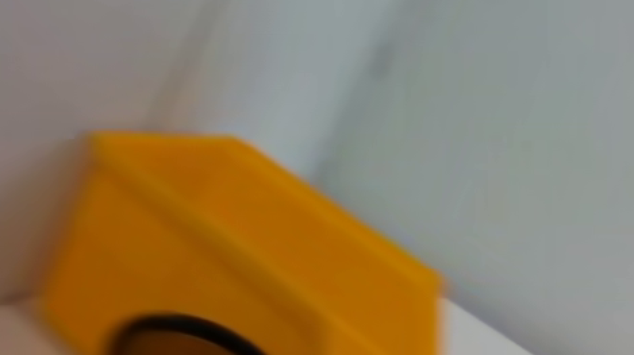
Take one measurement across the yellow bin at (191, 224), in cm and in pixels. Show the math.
Physical span ~ 22.9 cm
Opposite edges: (73, 217), (435, 353)
Apparent span = sqrt((435 - 73)**2 + (353 - 217)**2) = 387 px
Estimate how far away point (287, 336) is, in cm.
40.2
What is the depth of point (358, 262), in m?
0.520
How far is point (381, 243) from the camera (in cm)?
51.5
